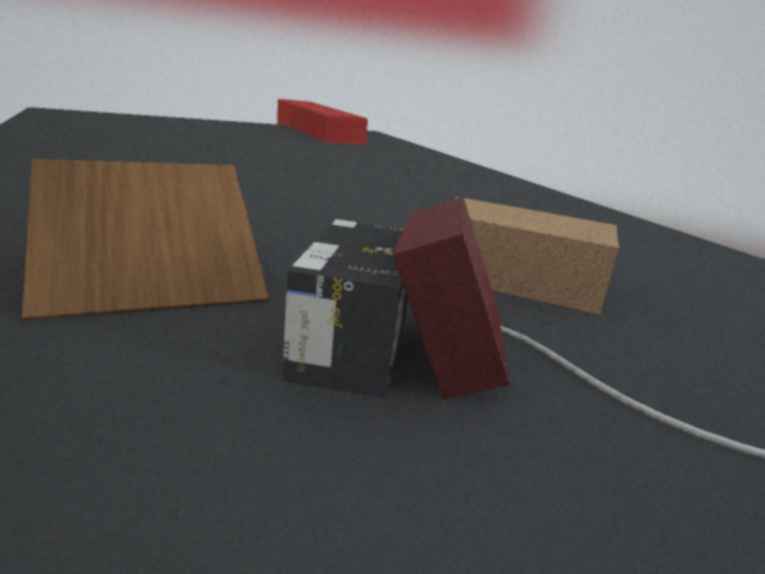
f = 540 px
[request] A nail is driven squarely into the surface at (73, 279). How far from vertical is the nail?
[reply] about 28°
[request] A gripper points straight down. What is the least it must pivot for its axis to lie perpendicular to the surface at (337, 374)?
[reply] about 90°
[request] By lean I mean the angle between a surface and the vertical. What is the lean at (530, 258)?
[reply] about 0°
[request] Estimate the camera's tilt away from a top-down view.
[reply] about 69°
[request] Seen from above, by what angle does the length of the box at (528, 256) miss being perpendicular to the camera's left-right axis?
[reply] about 71°
